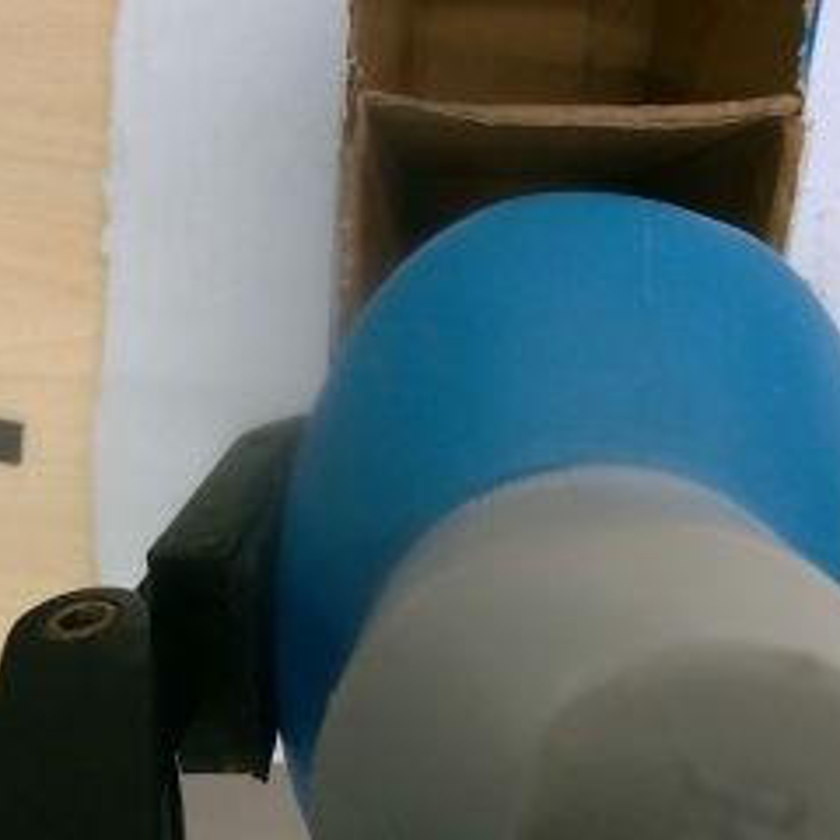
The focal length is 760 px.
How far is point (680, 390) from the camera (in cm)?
7.8
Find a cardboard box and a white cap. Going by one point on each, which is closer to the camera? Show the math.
Cardboard box: at (470, 61), depth ~ 31.4 cm
White cap: at (624, 680), depth ~ 5.0 cm
Compare the depths: 5.0 < 31.4
Closer: white cap
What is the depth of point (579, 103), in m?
0.317
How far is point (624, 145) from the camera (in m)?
0.201
